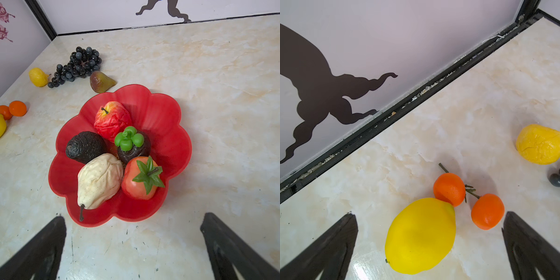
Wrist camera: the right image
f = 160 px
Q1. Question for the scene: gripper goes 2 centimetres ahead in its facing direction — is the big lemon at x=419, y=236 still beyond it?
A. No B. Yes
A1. B.

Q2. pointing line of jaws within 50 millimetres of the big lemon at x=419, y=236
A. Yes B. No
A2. B.

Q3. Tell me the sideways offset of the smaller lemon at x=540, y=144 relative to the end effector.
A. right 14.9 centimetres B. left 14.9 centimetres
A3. A.

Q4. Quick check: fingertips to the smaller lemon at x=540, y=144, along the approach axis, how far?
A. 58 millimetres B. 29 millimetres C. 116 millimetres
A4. C.

